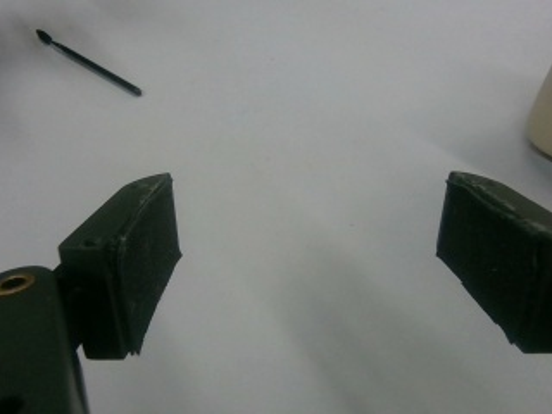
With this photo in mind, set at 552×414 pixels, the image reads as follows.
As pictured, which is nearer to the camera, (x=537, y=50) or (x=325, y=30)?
(x=537, y=50)

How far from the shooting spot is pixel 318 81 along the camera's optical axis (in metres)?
0.266

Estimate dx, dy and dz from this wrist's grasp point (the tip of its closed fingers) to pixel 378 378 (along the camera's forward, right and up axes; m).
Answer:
(0.034, 0.030, -0.061)

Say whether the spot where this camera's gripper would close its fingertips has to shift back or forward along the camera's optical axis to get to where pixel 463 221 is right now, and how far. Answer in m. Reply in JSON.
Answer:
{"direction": "back", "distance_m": 0.021}

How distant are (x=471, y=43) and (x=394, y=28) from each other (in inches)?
2.34

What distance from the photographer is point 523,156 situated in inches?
7.93

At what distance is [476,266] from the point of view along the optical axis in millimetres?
88

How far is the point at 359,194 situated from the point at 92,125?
0.649ft

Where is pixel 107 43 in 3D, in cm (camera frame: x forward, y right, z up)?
(33.9, -15.2, 14.7)

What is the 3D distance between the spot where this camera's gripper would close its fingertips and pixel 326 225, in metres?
0.082

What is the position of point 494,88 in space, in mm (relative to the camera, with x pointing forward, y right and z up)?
(237, 140, 76)

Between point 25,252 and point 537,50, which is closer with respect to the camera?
point 25,252

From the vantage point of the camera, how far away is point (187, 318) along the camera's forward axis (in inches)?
6.84

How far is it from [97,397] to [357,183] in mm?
160

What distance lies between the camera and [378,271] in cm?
17.3

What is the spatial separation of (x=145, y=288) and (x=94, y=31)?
14.24 inches

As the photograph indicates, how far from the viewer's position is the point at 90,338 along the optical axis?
73 millimetres

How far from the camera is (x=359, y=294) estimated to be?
168 millimetres

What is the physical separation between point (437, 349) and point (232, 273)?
0.097 m

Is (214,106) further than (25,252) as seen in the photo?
Yes

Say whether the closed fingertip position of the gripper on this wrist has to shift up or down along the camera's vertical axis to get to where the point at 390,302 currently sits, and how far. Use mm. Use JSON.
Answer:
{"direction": "down", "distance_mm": 36}

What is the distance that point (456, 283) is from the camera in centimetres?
16.4

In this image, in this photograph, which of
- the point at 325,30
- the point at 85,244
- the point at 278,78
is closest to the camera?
the point at 85,244

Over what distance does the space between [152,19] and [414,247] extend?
0.323 meters

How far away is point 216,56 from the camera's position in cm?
30.4

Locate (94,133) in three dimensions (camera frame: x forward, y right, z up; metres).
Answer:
(0.265, -0.128, 0.052)

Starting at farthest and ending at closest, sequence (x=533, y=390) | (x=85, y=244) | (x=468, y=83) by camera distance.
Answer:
(x=468, y=83) → (x=533, y=390) → (x=85, y=244)
